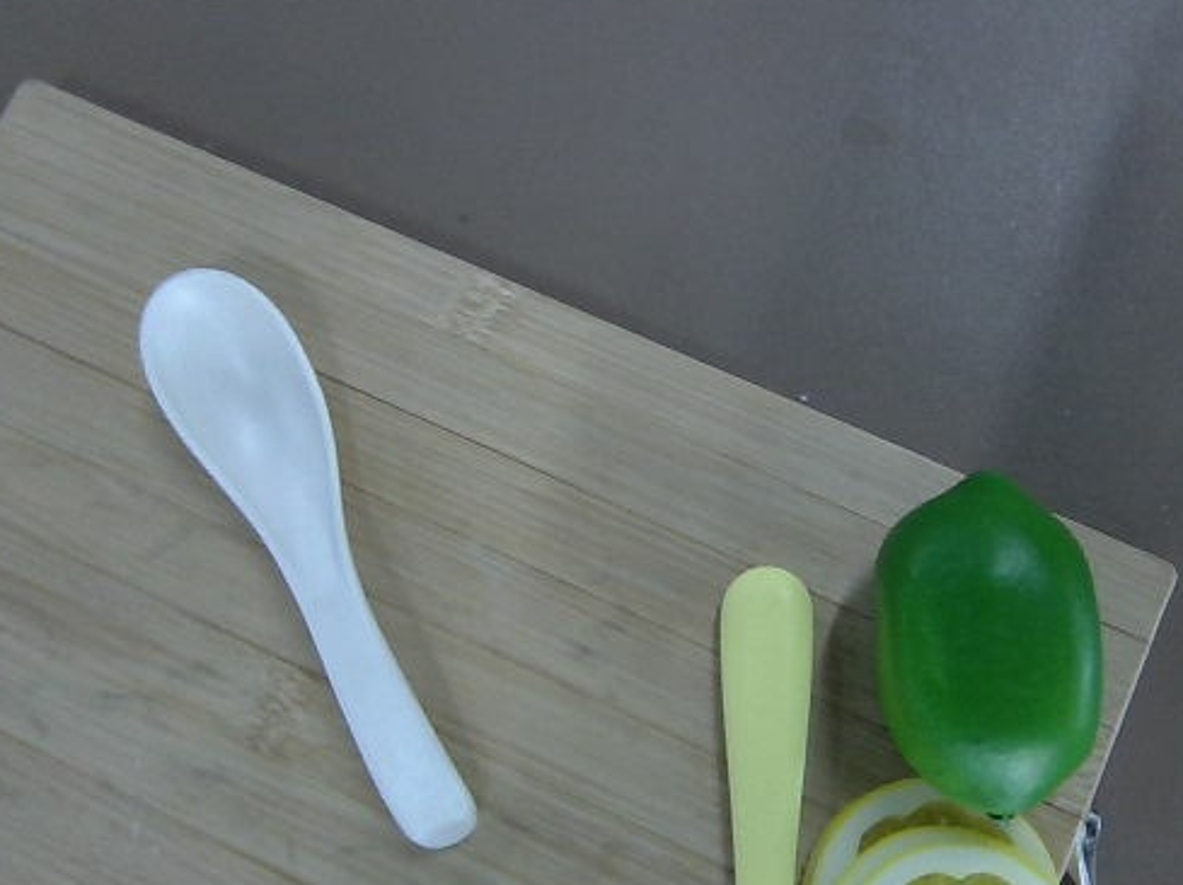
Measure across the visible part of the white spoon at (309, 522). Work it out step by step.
Physical size ≈ 14.8 cm
Edges: (177, 276), (473, 826)
Size in the image = sqrt((473 - 177)^2 + (826 - 276)^2) = 625 px
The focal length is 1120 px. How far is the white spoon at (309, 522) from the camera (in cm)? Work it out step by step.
Depth = focal length * physical size / size in the image = 1120 * 14.8 / 625 = 26.5 cm
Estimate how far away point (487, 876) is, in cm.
26.4
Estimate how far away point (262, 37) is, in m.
0.32
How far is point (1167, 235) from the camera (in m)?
0.30
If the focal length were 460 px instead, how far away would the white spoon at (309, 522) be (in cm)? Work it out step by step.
Depth = focal length * physical size / size in the image = 460 * 14.8 / 625 = 10.9 cm
